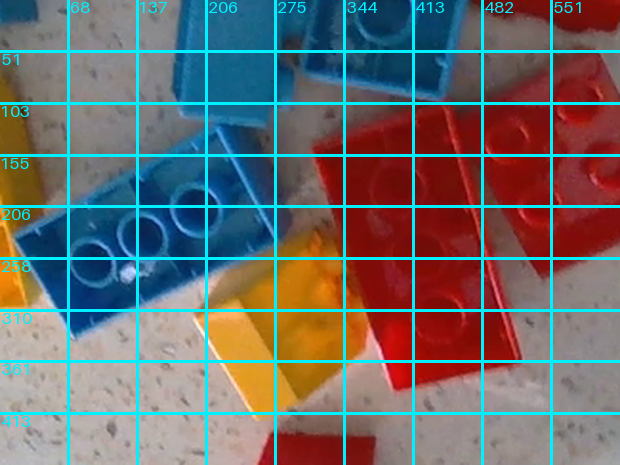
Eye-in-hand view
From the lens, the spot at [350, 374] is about 0.209 m away.
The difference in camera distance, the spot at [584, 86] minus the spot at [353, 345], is -0.028 m.
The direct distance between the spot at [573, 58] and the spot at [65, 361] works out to 0.162 m.
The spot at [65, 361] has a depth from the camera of 0.222 m.
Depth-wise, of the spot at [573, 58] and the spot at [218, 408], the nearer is the spot at [573, 58].
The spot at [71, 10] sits 0.192 m from the camera.
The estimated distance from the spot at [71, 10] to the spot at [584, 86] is 0.125 m.
